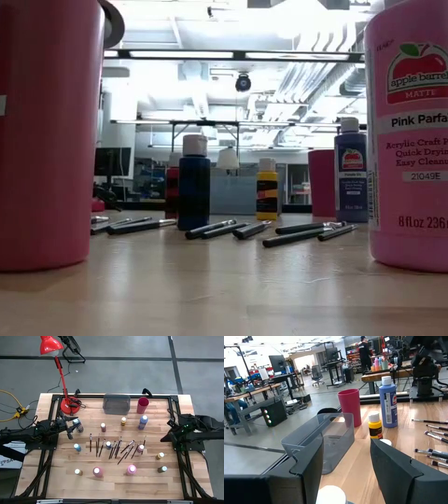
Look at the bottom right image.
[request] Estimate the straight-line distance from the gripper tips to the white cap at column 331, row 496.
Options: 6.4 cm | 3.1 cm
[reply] 6.4 cm
